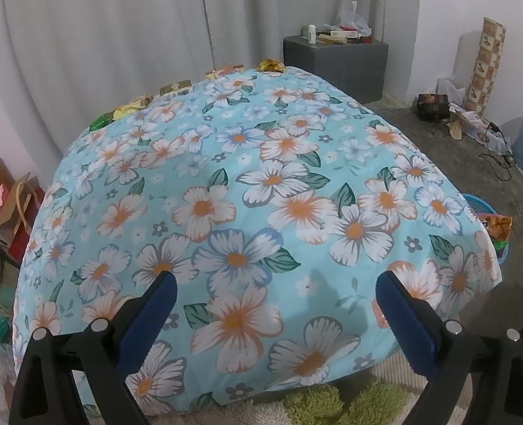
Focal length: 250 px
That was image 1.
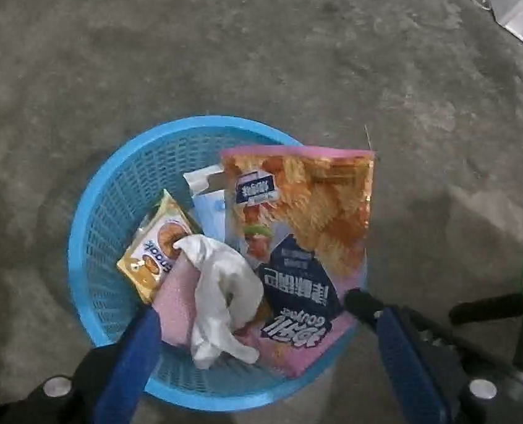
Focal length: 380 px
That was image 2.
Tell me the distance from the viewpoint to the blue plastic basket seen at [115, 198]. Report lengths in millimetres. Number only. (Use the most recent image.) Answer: 314
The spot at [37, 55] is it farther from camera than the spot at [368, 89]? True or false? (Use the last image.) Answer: False
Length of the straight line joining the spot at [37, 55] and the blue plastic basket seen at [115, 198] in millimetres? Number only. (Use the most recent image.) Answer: 434
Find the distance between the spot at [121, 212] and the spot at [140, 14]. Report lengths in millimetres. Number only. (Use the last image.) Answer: 475
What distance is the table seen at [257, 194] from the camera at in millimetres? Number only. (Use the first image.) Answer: 236
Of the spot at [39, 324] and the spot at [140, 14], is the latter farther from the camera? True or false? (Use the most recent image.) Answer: True
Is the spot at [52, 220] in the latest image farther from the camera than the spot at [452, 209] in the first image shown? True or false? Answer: True
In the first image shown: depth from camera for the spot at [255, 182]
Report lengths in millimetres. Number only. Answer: 250
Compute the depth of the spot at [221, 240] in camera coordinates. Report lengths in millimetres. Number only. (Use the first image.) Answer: 207
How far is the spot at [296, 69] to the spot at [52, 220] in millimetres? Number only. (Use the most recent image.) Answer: 483
